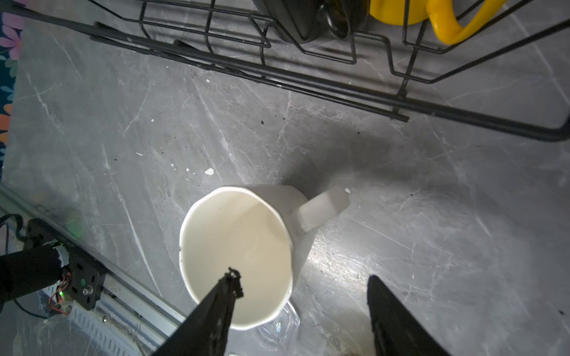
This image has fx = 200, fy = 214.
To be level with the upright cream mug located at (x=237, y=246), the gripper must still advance 72 millimetres.
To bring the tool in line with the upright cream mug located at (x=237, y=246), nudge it left.
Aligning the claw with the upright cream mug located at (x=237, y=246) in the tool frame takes 53 millimetres left and 51 millimetres down.
